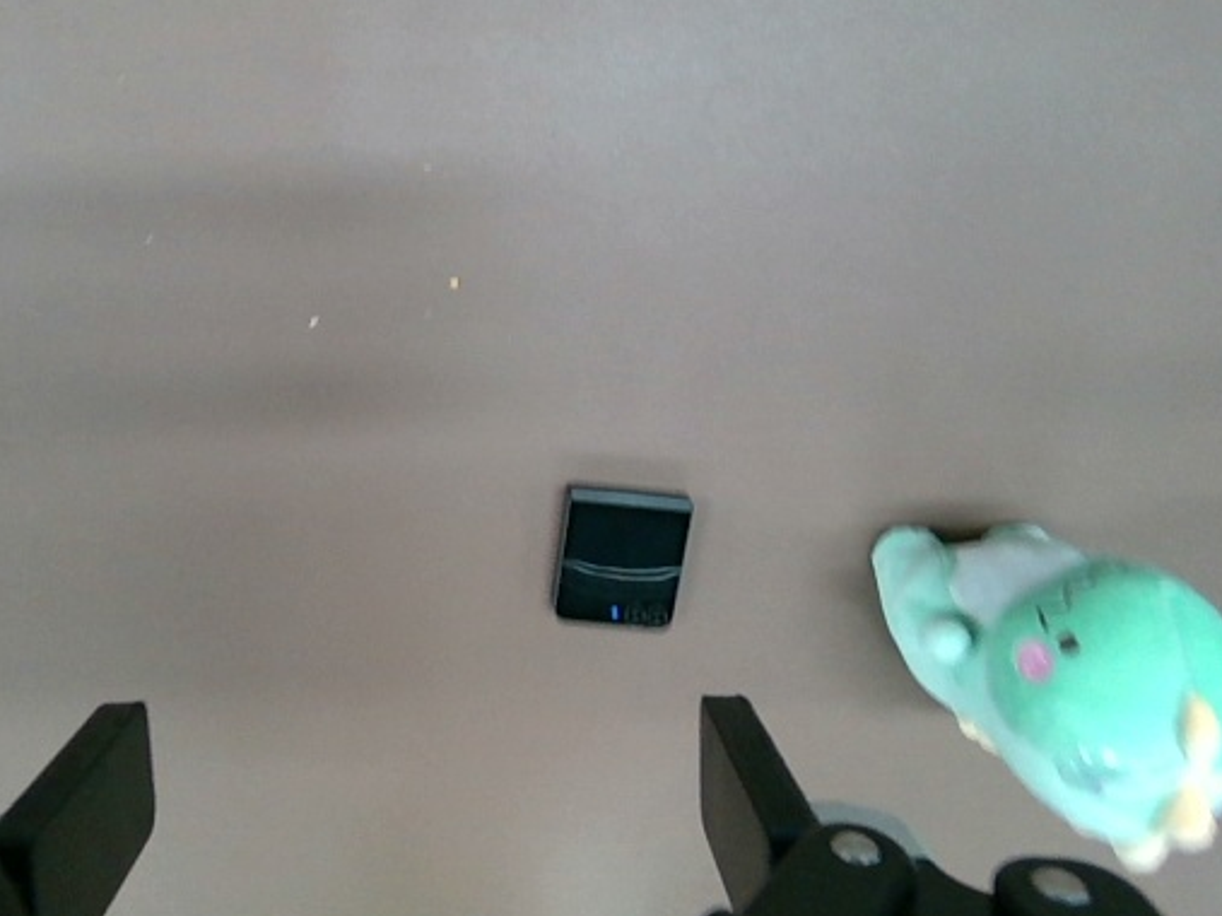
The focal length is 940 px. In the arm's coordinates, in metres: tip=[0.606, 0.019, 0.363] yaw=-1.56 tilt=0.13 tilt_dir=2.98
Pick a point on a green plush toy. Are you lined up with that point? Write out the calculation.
Green plush toy: pixel (1078, 664)
Going straight down, the gripper lands at: (476, 325)
Gap right in the picture ≈ 0.259 m
Gap up in the picture ≈ -0.118 m
Picture right, in the arm's axes = (cos(yaw), sin(yaw)) = (cos(-1.56), sin(-1.56)) = (0.011, -1.000)
Picture up, in the arm's axes = (-sin(yaw), cos(yaw)) = (1.000, 0.011)
Move = gap right × picture right + gap up × picture up = 0.259 × (0.011, -1.000) + (-0.118) × (1.000, 0.011) = (-0.115, -0.260) m
New position = tip + move = (0.606, 0.019) + (-0.115, -0.260) = (0.491, -0.241) m
Length of the move = √((-0.115)² + (-0.260)²) = 0.284 m
Lined up (within 0.02 m)? 0.284 ≥ 0.02, so no
